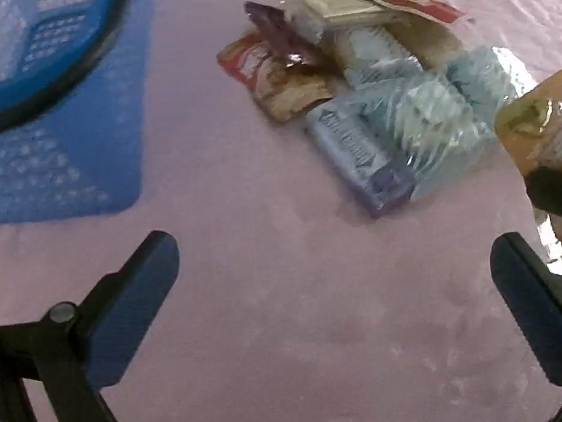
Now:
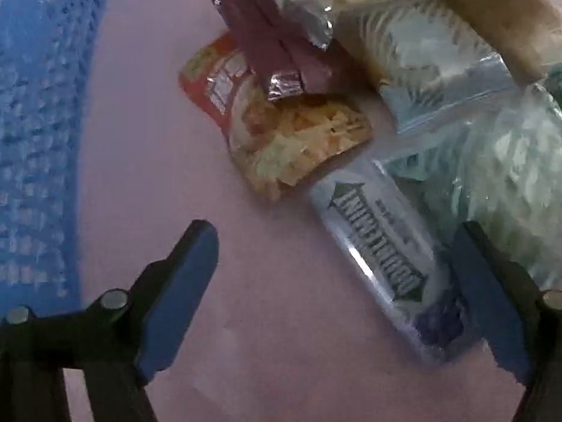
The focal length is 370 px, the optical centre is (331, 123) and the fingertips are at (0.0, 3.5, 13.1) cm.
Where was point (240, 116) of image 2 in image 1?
[264, 77]
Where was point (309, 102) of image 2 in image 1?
[305, 73]
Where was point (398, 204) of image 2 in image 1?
[356, 122]
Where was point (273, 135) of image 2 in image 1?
[285, 87]
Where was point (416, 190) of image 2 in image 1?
[365, 119]
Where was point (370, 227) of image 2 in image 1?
[342, 129]
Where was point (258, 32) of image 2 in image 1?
[276, 32]
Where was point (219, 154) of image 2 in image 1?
[247, 100]
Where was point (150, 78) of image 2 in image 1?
[193, 58]
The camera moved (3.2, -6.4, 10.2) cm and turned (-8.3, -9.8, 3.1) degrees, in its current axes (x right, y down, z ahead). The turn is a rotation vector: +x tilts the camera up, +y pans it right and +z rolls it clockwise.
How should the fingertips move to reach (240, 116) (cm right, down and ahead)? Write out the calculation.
Match in image 1: (264, 77)
Lens distortion: small
Corrected for the turn = (264, 77) rotated by (8.3, 9.8, -3.1) degrees = (323, 24)
Parallax in y = 24 - 116 = -92 px
Pixels from centre = 24 - 123 = -99 px
Depth = (focal length × move down - pixels from centre × move ahead) / parallax = (370 × (-6.4) - (-99) × 10.2) / (-92) = (-2368 - (-1009.8)) / (-92) = -1358.2 / (-92) = 14.8 cm
Right of the camera ≈ -3.8 cm
Down from the camera ≈ -0.3 cm
From the fingertips = (right, down, depth) - fingertips = (-3.8, -0.3, 14.8) - (0.0, 3.5, 13.1) = (-3.8, -3.8, 1.7) cm
Would closing now pinch that exact spot? no
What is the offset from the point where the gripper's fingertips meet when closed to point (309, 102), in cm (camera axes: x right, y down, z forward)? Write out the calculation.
Match in image 1: (305, 73)
Lens distortion: small
Corrected for the turn = (305, 73) rotated by (8.3, 9.8, -3.1) degrees = (364, 16)
Parallax in y = 16 - 102 = -86 px
Pixels from centre = 16 - 123 = -107 px
Depth = (focal length × move down - pixels from centre × move ahead) / parallax = (370 × (-6.4) - (-107) × 10.2) / (-86) = (-2368 - (-1091.4)) / (-86) = -1276.6 / (-86) = 14.8 cm
Right of the camera = (x - centre x) × depth / focal length = (309 - 331) × 14.8 / 370 = -0.9 cm
Down from the camera = (y - centre y) × depth / focal length = (102 - 123) × 14.8 / 370 = -0.8 cm
From the fingertips = (right, down, depth) - fingertips = (-0.9, -0.8, 14.8) - (0.0, 3.5, 13.1) = (-0.9, -4.3, 1.7) cm
Would closing now pinch that exact spot? no
